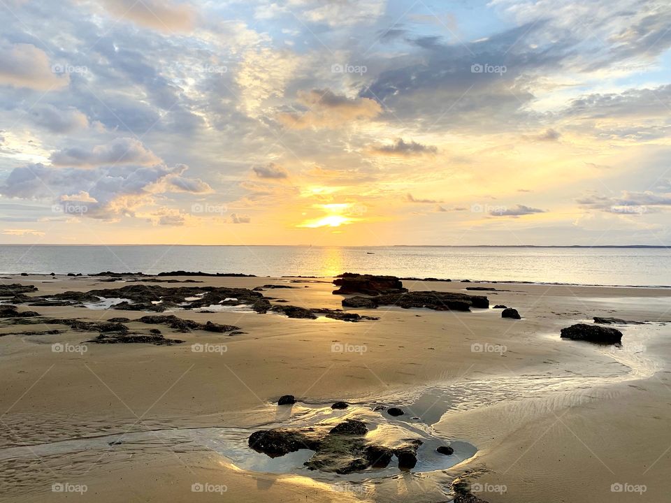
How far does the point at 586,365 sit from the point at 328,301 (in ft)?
63.0

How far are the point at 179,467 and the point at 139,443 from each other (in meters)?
1.26

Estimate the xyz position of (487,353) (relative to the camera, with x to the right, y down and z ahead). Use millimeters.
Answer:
(5358, 3584, 13938)

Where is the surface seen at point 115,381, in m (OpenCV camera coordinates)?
(-5.50, 3.24, 9.89)

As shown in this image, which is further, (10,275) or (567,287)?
(10,275)

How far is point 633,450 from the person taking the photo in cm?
691

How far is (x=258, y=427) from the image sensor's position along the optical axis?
299 inches

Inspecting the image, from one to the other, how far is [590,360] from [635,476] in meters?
8.20

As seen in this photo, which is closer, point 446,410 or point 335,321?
point 446,410

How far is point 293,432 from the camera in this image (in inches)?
283

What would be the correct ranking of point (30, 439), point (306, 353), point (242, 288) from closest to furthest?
point (30, 439) < point (306, 353) < point (242, 288)

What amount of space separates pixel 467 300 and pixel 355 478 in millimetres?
23766

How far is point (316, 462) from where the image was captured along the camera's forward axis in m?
6.19

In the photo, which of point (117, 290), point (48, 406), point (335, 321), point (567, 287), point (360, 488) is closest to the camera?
point (360, 488)

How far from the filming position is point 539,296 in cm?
3616

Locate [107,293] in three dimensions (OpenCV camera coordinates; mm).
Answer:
(-17502, 3199, 30422)

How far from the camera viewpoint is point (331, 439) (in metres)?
6.89

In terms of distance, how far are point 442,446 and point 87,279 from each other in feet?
174

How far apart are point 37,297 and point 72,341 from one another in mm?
18963

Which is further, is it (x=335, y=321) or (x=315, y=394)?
(x=335, y=321)

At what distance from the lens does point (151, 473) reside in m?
5.79

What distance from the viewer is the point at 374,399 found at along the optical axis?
927 cm

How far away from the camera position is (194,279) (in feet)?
172
